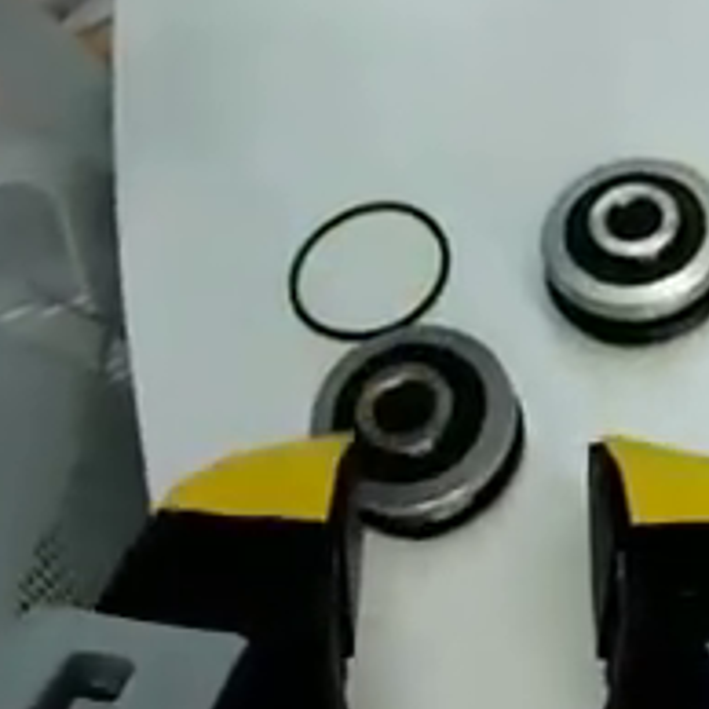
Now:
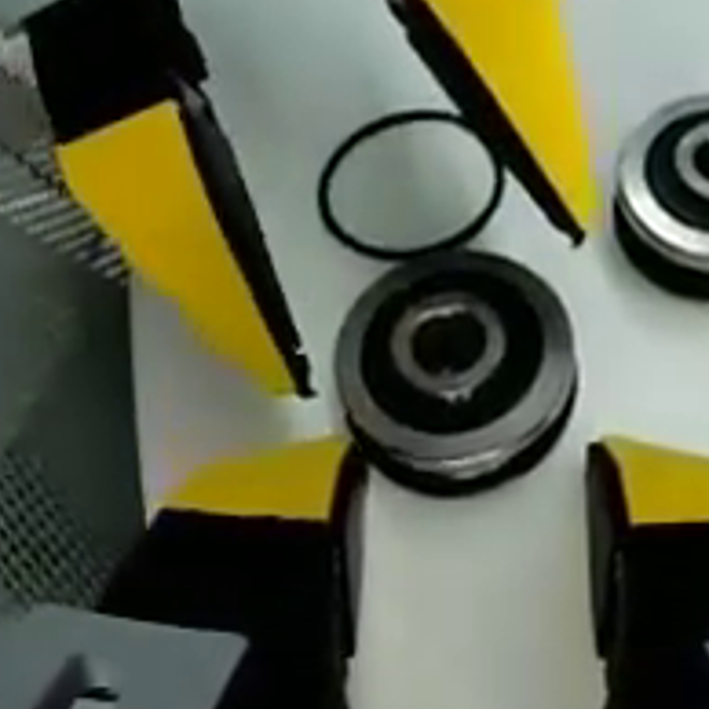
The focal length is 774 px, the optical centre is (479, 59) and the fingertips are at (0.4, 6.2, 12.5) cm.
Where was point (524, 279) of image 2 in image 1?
[468, 347]
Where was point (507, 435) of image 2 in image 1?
[465, 480]
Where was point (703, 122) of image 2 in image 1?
[613, 188]
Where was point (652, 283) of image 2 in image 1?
[585, 335]
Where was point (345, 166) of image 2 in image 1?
[310, 259]
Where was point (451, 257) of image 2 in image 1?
[405, 333]
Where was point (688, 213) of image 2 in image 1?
[607, 272]
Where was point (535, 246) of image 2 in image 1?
[477, 316]
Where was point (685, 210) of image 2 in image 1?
[603, 269]
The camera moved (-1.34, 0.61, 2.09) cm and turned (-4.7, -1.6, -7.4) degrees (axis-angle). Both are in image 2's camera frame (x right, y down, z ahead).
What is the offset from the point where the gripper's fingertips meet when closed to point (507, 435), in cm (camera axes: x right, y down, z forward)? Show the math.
In image 1: (465, 480)
Lens distortion: too large to triangulate
Estimated depth ≈ 11.3 cm
Right of the camera ≈ 0.5 cm
Down from the camera ≈ 6.0 cm
Offset = (right, down, depth) - fingertips = (0.5, 6.0, 11.3) - (0.4, 6.2, 12.5) = (0.1, -0.2, -1.2) cm
Would closing now pinch that exact spot? yes
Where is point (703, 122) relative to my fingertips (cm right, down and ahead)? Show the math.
In image 1: (613, 188)
Lens distortion: small
With the camera's turn undone = (613, 188) rotated by (4.7, 1.6, 7.4) degrees = (620, 142)
Shift in x = 620 - 703 = -83 px
Pixels from centre = 620 - 479 = 141 px
Depth = (focal length × move right - pixels from centre × move ahead) / shift = (774 × (-1.34) - 141 × 2.09) / (-83) = (-1037.16 - 294.69) / (-83) = -1331.85 / (-83) = 16.0 cm
Right of the camera ≈ 4.8 cm
Down from the camera ≈ 1.4 cm
Offset = (right, down, depth) - fingertips = (4.8, 1.4, 16.0) - (0.4, 6.2, 12.5) = (4.4, -4.8, 3.5) cm
Would closing now pinch that exact spot? no
